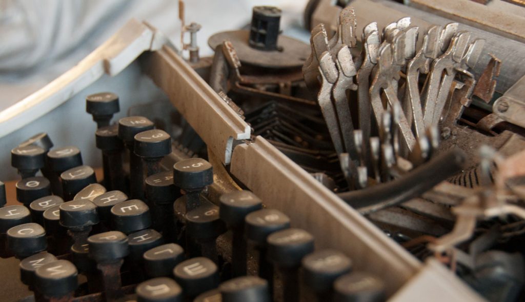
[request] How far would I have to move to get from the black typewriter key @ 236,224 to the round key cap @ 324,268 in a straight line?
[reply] It's about 4.7 cm.
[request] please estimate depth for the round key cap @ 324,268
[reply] Approximately 28.9 cm.
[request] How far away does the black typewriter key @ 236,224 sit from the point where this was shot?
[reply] Close to 32.7 cm.
